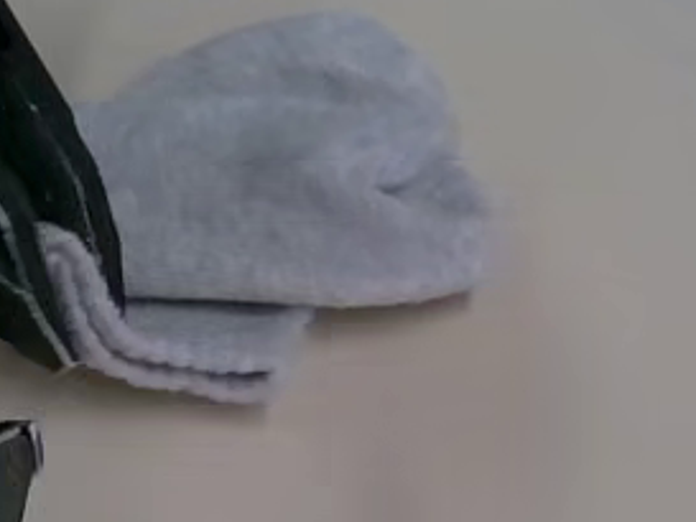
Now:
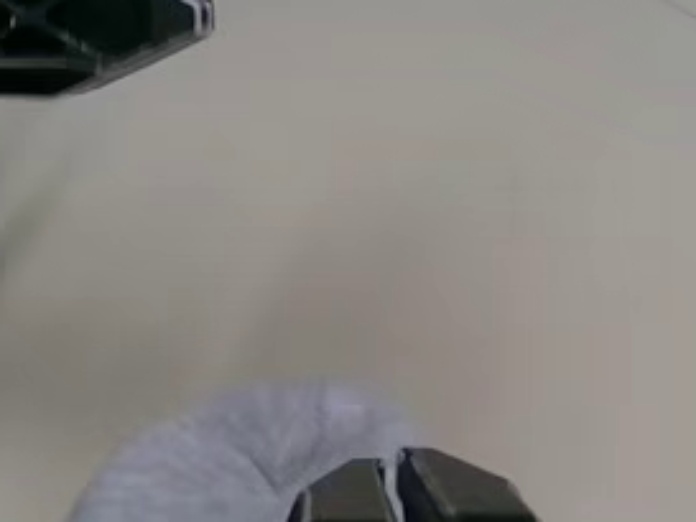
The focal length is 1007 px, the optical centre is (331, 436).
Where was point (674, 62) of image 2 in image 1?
out of view
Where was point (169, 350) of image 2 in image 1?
out of view
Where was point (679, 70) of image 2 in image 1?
out of view
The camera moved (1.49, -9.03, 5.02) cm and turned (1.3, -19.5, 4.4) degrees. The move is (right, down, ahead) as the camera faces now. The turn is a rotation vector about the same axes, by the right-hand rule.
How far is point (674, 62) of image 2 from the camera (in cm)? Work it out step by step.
Same point in image 1: out of view, so can't triangulate
Estimated depth ≈ 33.1 cm
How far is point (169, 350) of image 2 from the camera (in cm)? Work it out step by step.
Same point in image 1: out of view, so can't triangulate
Estimated depth ≈ 26.2 cm
